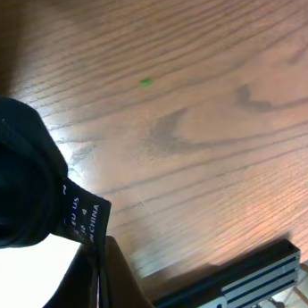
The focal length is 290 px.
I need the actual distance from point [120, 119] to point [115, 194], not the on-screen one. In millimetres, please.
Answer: 66 millimetres
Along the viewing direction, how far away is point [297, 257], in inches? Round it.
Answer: 14 inches
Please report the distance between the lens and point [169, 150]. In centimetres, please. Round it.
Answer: 25 centimetres
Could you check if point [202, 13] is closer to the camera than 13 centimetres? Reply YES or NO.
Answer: NO
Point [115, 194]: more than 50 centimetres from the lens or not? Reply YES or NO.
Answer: NO
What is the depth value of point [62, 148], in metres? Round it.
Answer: 0.21 metres
